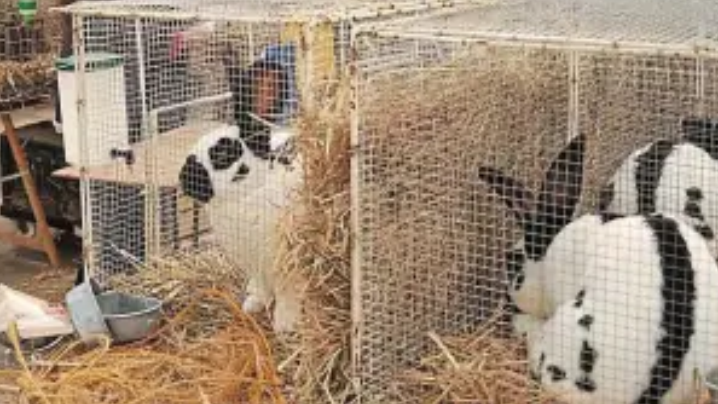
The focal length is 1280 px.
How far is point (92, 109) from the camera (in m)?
2.971
